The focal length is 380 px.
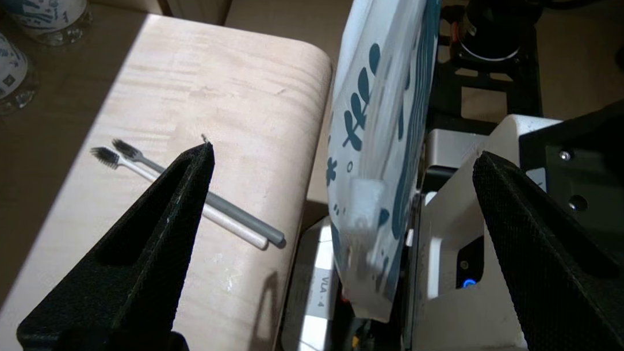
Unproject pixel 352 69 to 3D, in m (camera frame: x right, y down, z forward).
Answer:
(0.014, -0.038, 0.133)

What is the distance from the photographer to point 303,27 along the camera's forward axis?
1364mm

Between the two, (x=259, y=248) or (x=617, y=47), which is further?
(x=617, y=47)

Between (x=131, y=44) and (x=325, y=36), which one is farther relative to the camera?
(x=325, y=36)

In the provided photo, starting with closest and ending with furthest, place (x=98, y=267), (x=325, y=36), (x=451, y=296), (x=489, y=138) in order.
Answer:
(x=98, y=267), (x=489, y=138), (x=451, y=296), (x=325, y=36)

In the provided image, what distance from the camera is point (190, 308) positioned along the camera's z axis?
297 mm

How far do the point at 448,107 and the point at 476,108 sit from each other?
0.126 ft

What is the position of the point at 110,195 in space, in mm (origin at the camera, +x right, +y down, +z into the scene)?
(-176, 18, 329)

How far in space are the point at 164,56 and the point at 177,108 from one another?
6.7 cm

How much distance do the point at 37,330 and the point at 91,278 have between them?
1.3cm

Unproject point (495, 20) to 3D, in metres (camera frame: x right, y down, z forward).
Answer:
(0.221, -0.187, 0.445)

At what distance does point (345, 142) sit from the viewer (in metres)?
0.129

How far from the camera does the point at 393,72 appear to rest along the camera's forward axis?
0.127 m

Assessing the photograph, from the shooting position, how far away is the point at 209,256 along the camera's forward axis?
31.3 cm

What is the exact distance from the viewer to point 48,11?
34.9 centimetres

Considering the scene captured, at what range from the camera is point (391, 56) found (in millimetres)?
128

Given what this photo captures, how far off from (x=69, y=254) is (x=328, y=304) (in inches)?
21.91

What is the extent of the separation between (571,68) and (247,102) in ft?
4.660

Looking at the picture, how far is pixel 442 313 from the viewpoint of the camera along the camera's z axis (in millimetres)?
312

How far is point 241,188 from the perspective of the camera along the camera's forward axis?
33.7 cm

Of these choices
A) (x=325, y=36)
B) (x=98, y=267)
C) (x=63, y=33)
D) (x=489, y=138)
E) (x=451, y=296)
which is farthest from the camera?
(x=325, y=36)

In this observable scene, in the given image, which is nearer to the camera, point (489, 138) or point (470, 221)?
point (489, 138)

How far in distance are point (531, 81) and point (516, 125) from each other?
0.342 meters
